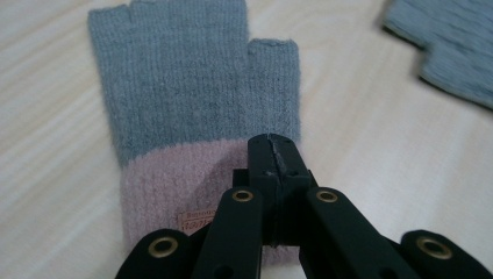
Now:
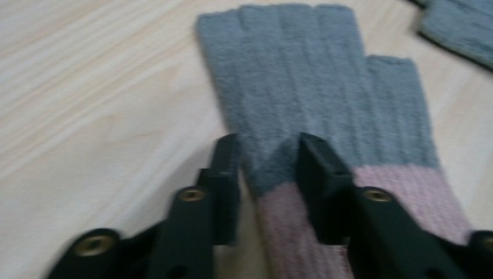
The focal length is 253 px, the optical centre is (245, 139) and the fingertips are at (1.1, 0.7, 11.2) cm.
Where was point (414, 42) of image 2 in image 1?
[416, 88]
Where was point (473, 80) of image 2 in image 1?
[480, 125]
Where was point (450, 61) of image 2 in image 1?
[454, 106]
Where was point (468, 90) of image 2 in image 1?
[475, 136]
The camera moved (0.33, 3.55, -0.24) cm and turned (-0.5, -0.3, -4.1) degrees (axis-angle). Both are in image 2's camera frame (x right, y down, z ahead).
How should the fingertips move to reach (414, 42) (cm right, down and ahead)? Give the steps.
Same point in image 1: (416, 88)
Lens distortion: small
With the camera's turn undone = (416, 88) rotated by (0.5, 0.3, 4.1) degrees = (422, 98)
Disparity in y = 98 - 42 = 56 px
Pixels from centre = 98 - 139 = -41 px
Depth = (focal length * move down - pixels from centre * move ahead) / disparity = (253 * 3.55 - (-41) * (-0.24)) / 56 = (898.15 - 9.84) / 56 = 888.31 / 56 = 15.9 cm
Right of the camera: about 10.8 cm
Down from the camera: about -6.2 cm
From the fingertips = (right, down, depth) - fingertips = (10.8, -6.2, 15.9) - (1.1, 0.7, 11.2) = (9.7, -6.9, 4.7) cm
Between the fingers? no
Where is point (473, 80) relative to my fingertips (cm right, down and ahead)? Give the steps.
Same point in image 1: (480, 125)
Lens distortion: small
With the camera's turn undone = (480, 125) rotated by (0.5, 0.3, 4.1) degrees = (483, 140)
Disparity in y = 140 - 80 = 60 px
Pixels from centre = 140 - 139 = 1 px
Depth = (focal length * move down - pixels from centre * move ahead) / disparity = (253 * 3.55 - 1 * (-0.24)) / 60 = (898.15 - (-0.24)) / 60 = 898.39 / 60 = 15.0 cm
Right of the camera: about 13.7 cm
Down from the camera: about -3.5 cm
From the fingertips = (right, down, depth) - fingertips = (13.7, -3.5, 15.0) - (1.1, 0.7, 11.2) = (12.6, -4.2, 3.8) cm
Between the fingers? no
